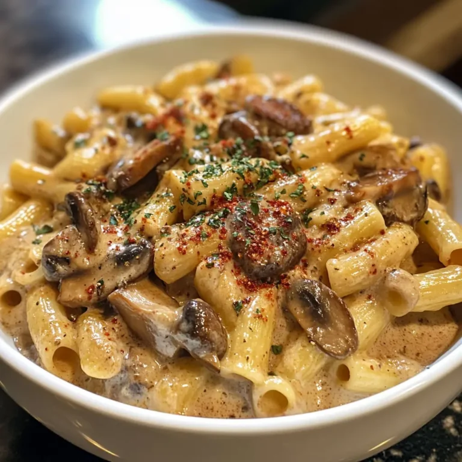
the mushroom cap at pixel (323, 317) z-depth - 11.5 inches
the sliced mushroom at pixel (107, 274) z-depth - 12.1 inches
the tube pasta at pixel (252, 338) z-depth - 11.5 inches
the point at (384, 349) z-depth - 12.1 inches
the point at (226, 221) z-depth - 12.3 inches
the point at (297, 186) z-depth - 12.8 inches
